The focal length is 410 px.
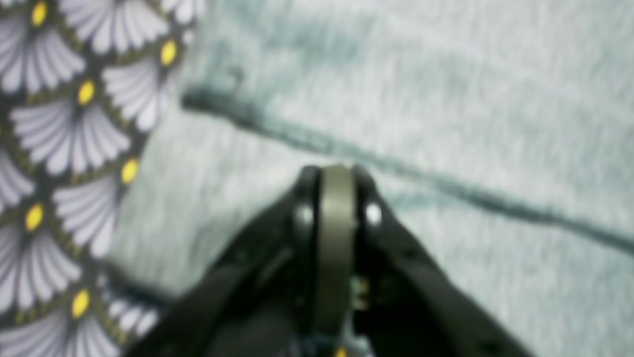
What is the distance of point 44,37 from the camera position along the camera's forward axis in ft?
0.435

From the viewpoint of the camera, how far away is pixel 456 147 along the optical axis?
0.477ft

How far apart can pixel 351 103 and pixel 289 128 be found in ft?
0.076

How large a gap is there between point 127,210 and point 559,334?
14.9 cm

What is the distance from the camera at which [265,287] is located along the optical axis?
8.1cm

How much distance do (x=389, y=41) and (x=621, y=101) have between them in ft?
0.328

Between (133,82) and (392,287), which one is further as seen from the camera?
(133,82)

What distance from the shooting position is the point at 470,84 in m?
0.153

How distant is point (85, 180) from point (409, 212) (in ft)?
0.333

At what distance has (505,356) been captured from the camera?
5.9cm

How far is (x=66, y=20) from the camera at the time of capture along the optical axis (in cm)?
13.5

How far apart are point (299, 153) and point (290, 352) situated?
0.062 m

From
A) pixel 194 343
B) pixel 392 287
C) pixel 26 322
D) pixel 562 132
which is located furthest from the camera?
pixel 562 132

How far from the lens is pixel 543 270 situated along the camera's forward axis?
5.56 inches

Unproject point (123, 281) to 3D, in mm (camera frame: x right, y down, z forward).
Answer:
(-56, 30, 118)

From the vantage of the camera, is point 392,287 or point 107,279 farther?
point 107,279

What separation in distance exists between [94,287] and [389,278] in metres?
0.088

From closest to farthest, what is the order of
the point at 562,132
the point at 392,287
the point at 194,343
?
the point at 194,343
the point at 392,287
the point at 562,132

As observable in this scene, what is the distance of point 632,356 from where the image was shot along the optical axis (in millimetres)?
141

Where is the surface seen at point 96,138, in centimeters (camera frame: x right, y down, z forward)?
(-6.7, -1.2, 12.8)

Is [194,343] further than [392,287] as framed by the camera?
No

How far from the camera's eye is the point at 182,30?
0.141m

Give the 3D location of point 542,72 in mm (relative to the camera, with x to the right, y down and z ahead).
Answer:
(88, -41, 161)
